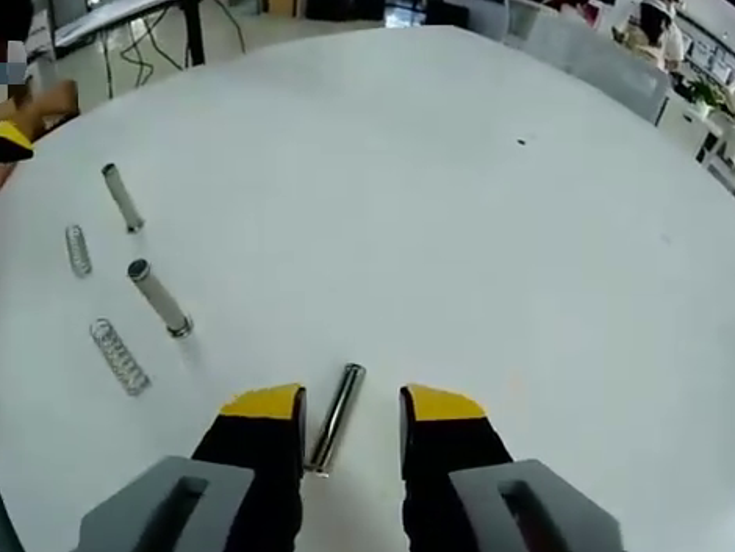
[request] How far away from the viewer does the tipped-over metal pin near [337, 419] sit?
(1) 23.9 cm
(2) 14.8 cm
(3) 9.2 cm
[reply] (2) 14.8 cm
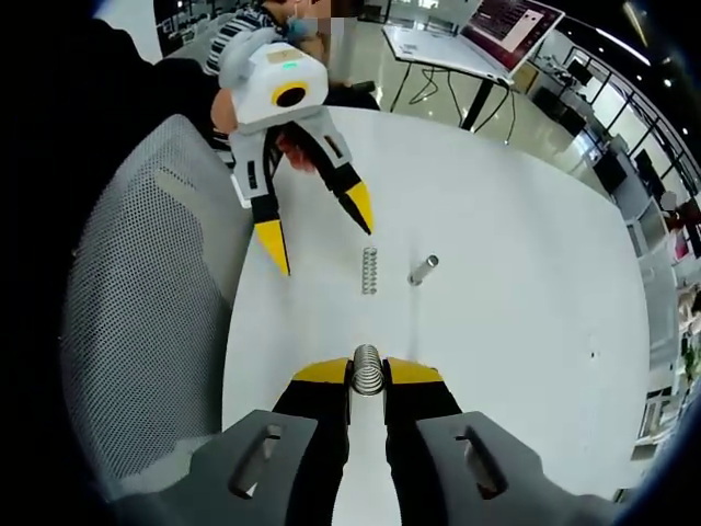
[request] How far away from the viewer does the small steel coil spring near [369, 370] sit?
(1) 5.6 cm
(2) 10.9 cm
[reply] (2) 10.9 cm
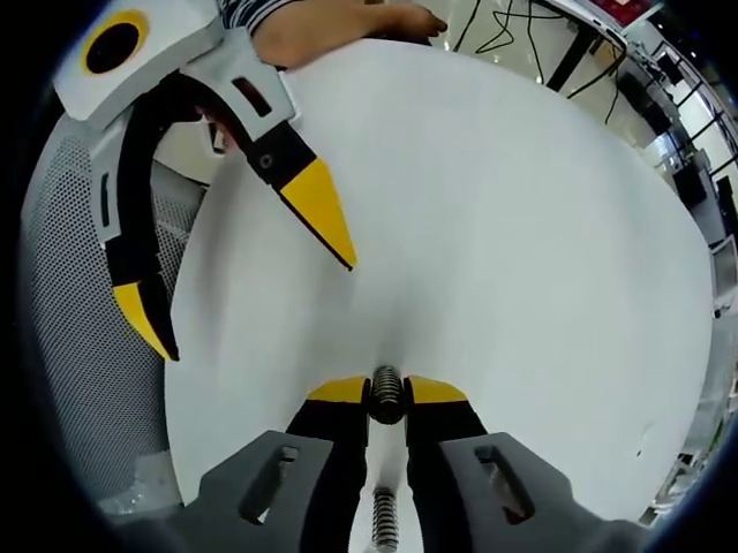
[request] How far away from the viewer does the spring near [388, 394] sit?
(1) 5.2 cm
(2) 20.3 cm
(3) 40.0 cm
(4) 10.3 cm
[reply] (4) 10.3 cm
